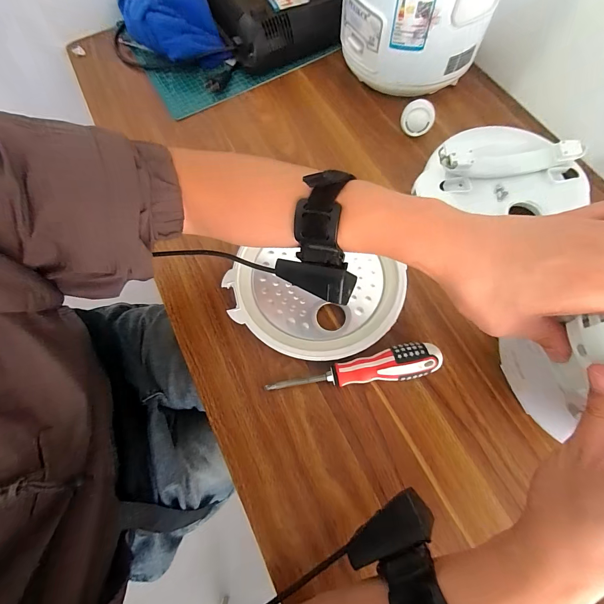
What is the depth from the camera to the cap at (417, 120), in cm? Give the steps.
Opposite edges: (417, 99), (417, 137)
Real span across the line of sight ≈ 5.4 cm
Span in the image = 137 - 99 = 38 px
Focal length ≈ 320 px
Distance = focal length * real span / span in the image = 320 * 5.4 / 38 = 45.5 cm
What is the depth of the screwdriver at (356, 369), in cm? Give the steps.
Opposite edges: (268, 390), (441, 352)
Real span across the line of sight ≈ 18.7 cm
Span in the image = sqrt((441 - 268)^2 + (390 - 352)^2) = 177 px
Distance = focal length * real span / span in the image = 320 * 18.7 / 177 = 33.8 cm
